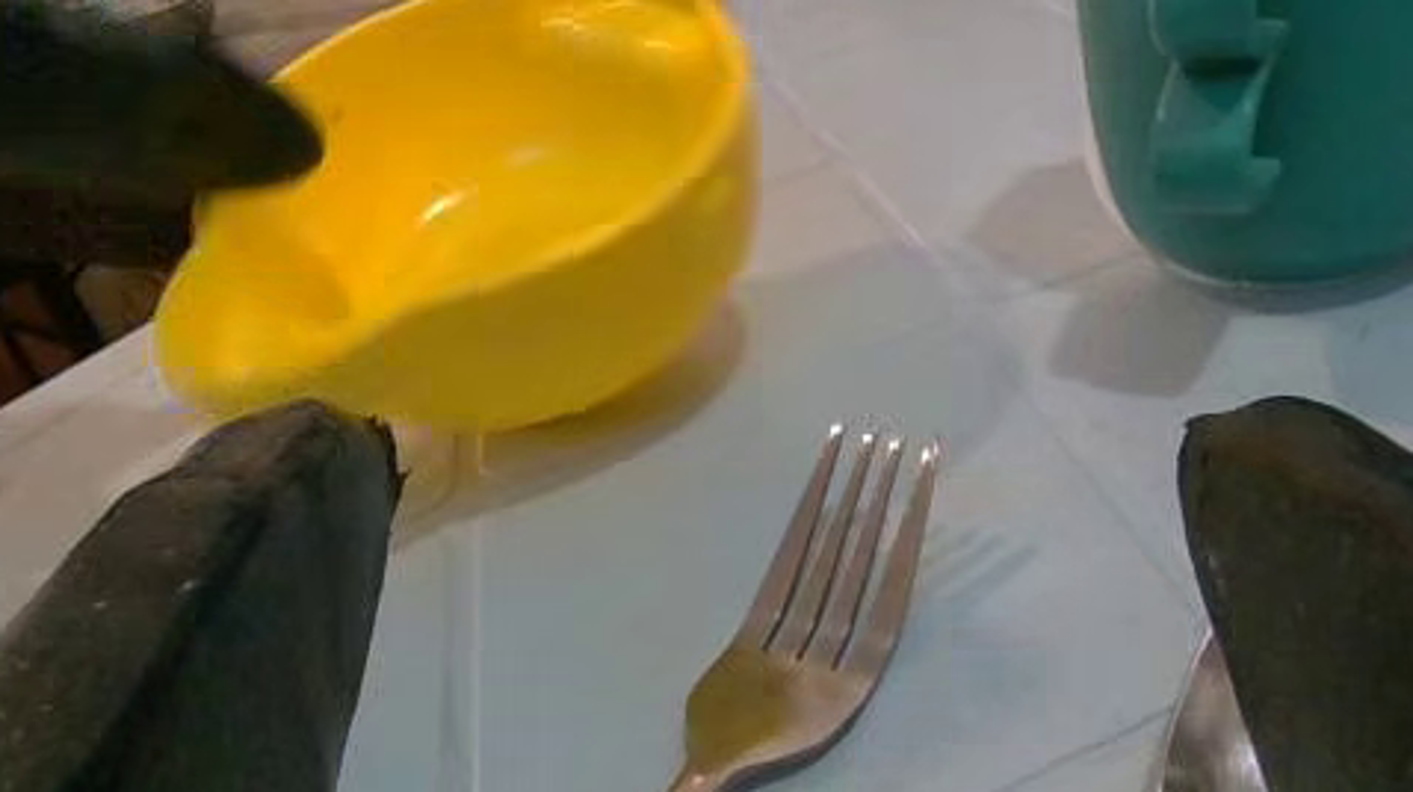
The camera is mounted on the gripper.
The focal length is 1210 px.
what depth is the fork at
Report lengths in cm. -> 16.7 cm
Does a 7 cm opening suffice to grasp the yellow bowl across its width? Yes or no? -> no
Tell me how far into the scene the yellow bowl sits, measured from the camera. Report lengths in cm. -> 28.0 cm
